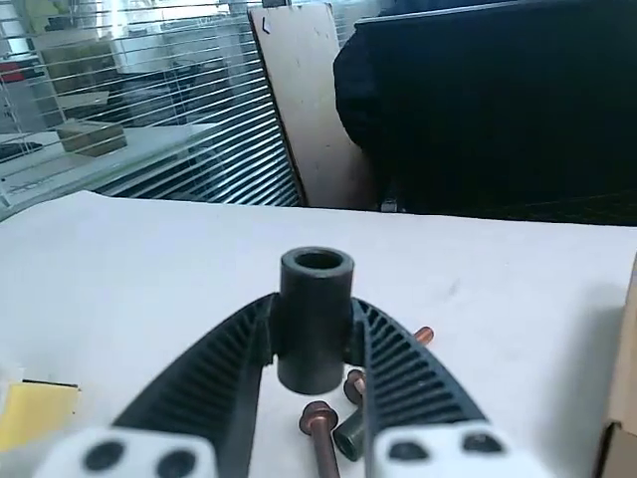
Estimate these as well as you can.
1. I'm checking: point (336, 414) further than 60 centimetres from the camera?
No
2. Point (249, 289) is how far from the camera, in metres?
I'd say 0.398 metres.
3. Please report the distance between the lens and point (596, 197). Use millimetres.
I'd estimate 718 millimetres.
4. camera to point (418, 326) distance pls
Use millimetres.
About 317 millimetres from the camera.
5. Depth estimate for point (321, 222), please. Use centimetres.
Somewhere near 50.7 centimetres.
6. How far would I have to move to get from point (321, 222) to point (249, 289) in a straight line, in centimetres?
~14.1 centimetres
